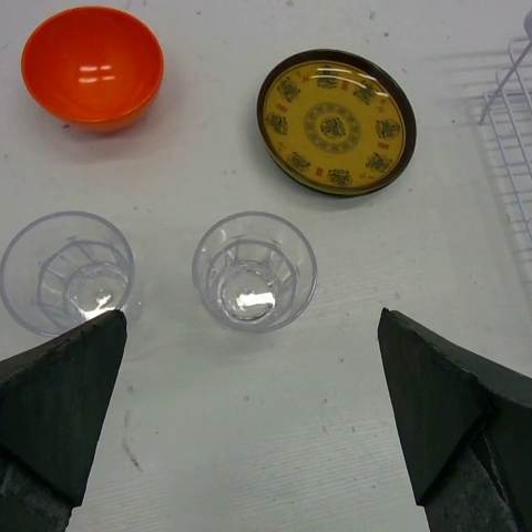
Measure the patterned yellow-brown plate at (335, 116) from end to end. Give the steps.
Actual size ≈ 15.1 cm
Edge pixels: (258, 123), (415, 123)
Size in pixels = 415 - 258 = 157 px
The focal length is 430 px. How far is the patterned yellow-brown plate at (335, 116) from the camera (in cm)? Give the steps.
Depth = focal length * actual size / size in pixels = 430 * 15.1 / 157 = 41.4 cm
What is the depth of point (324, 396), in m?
0.357
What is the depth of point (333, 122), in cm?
40.7
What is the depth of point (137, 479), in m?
0.327
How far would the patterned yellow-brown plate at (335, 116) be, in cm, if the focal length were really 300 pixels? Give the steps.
Depth = focal length * actual size / size in pixels = 300 * 15.1 / 157 = 28.9 cm
